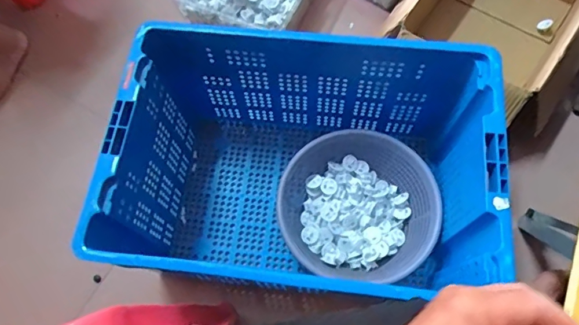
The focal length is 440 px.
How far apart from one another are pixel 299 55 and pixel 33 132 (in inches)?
39.80

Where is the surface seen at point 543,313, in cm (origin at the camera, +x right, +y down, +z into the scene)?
(15.7, 9.3, 27.1)

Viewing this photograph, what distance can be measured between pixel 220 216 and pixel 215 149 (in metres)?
0.159

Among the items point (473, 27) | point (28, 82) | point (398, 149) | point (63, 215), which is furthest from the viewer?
point (63, 215)

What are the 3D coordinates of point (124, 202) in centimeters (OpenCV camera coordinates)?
(-25.5, 6.1, 67.8)

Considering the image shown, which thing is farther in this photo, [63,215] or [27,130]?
[63,215]

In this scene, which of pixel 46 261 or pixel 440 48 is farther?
pixel 46 261

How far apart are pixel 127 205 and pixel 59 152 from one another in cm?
87.8

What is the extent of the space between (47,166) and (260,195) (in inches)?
34.27

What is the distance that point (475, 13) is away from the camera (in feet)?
3.524

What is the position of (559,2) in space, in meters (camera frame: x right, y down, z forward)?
(0.671, -0.400, 1.093)

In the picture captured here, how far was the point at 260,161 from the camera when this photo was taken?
0.970 m

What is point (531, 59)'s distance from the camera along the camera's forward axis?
1.033 m

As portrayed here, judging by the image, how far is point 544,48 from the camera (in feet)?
3.406

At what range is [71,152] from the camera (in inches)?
56.19

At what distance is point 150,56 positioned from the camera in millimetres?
748

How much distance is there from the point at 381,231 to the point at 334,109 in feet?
0.863

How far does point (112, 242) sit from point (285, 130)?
17.95 inches

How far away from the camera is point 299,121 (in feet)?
3.177

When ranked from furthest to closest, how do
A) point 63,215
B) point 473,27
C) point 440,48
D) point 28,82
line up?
1. point 63,215
2. point 28,82
3. point 473,27
4. point 440,48

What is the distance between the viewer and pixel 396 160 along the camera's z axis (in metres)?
0.866

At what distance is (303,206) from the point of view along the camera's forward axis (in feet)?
2.940

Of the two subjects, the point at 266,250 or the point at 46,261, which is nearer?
the point at 266,250
